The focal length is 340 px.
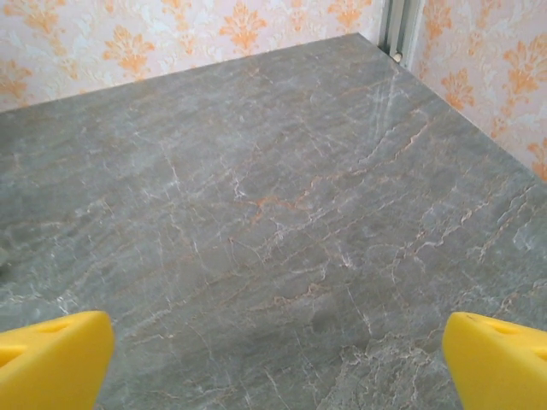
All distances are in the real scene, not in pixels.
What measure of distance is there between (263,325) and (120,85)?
1.197 feet

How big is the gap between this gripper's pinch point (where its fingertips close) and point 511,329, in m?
0.058

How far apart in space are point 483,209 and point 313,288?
0.138m

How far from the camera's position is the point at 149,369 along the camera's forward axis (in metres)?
0.185

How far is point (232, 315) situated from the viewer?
203mm

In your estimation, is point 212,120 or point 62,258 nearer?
point 62,258

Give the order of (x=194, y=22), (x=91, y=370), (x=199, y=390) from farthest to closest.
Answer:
(x=194, y=22) > (x=199, y=390) > (x=91, y=370)

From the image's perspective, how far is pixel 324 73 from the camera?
0.391m

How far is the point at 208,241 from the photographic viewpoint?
0.793 ft

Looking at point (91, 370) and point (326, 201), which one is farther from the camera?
point (326, 201)

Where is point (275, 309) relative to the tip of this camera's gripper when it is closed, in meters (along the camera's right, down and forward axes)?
(-0.001, 0.030, 0.109)

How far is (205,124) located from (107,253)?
0.532ft

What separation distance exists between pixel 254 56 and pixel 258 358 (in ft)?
1.235

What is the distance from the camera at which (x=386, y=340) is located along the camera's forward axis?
7.26 inches

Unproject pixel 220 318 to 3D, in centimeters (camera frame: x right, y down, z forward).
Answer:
(-3.5, 7.0, 20.2)

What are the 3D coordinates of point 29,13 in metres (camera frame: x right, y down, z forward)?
(-0.262, -0.200, 0.351)

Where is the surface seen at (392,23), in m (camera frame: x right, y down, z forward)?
(0.158, -0.244, 0.452)

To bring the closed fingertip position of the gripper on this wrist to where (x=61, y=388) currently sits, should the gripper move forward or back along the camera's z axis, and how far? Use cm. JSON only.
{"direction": "back", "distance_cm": 2.0}

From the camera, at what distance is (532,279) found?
0.657 feet

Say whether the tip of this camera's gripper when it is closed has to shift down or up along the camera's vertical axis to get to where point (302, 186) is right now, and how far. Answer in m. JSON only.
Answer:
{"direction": "up", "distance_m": 0.048}

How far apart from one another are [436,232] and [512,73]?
8.28 inches

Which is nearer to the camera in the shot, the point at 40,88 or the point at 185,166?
the point at 185,166

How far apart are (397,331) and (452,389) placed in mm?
36

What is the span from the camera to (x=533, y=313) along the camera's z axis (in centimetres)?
18.7

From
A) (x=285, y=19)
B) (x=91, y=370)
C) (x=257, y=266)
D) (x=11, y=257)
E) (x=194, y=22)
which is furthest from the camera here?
(x=285, y=19)

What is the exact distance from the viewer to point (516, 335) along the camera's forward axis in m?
0.076

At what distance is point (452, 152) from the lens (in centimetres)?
28.2
